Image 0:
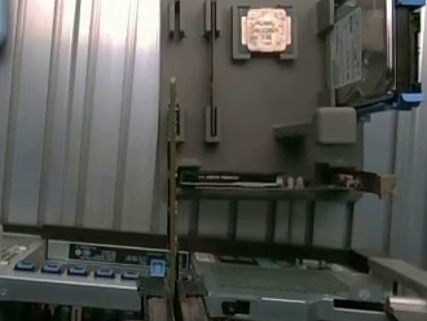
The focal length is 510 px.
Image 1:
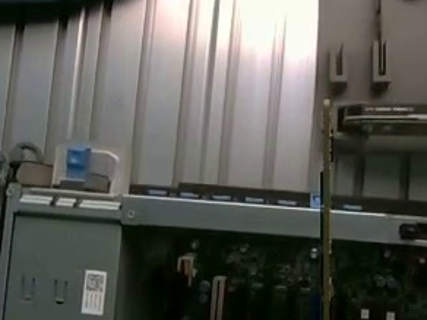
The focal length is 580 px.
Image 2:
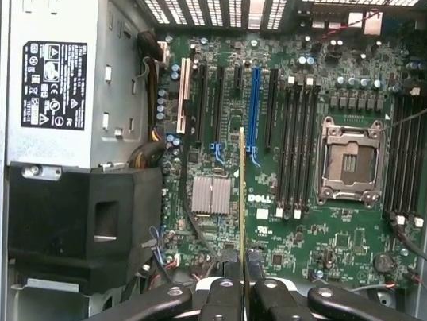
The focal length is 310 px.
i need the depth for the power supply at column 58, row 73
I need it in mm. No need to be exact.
235
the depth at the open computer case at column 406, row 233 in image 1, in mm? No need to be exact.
320
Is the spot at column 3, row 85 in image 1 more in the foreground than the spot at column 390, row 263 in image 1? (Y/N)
N
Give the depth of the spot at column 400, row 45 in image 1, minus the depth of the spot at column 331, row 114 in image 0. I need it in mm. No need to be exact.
85
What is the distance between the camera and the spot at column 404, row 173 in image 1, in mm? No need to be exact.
488
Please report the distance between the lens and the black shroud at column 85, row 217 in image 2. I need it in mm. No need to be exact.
239
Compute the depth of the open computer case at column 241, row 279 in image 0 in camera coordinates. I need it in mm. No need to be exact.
431
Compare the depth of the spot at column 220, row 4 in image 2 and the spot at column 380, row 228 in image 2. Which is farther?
spot at column 380, row 228 in image 2
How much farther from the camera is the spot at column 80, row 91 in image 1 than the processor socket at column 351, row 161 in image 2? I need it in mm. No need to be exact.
180
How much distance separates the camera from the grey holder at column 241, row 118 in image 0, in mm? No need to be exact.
532
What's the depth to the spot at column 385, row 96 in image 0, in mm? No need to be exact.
414
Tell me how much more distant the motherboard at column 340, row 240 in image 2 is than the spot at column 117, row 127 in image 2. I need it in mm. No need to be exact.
78
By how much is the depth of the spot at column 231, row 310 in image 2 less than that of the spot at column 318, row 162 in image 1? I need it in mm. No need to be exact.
409
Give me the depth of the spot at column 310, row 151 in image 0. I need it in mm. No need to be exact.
541
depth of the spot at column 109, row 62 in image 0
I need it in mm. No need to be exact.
524
